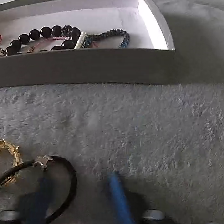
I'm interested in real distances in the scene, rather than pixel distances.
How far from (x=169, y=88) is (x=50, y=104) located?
10.4 cm

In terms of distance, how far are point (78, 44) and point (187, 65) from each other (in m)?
0.116

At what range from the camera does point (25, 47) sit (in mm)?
224

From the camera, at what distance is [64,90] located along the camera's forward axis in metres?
0.171

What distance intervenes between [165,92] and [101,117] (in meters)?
0.062

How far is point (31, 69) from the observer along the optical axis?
0.525 feet

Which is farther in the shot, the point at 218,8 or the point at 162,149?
the point at 218,8

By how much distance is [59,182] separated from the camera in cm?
11.6

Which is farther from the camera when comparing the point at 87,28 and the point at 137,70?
the point at 87,28

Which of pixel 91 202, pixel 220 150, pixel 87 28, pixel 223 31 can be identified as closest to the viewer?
pixel 91 202

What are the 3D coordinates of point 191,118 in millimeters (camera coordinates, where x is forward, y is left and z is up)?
(151, -64, -4)

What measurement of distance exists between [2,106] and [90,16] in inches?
7.48

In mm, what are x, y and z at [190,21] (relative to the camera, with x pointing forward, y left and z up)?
(286, -134, 150)

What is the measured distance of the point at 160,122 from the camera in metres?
0.148

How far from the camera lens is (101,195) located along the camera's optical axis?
111mm

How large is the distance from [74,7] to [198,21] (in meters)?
0.205

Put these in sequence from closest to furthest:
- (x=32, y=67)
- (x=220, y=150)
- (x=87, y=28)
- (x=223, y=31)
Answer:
(x=220, y=150) < (x=32, y=67) < (x=87, y=28) < (x=223, y=31)

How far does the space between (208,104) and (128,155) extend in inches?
3.54

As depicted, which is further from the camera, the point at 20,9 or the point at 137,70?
the point at 20,9

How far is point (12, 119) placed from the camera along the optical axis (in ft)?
0.487

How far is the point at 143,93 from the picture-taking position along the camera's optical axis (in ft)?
0.554

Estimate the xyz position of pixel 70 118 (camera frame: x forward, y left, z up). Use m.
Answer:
(0.150, 0.031, -0.005)

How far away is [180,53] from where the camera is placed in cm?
21.4
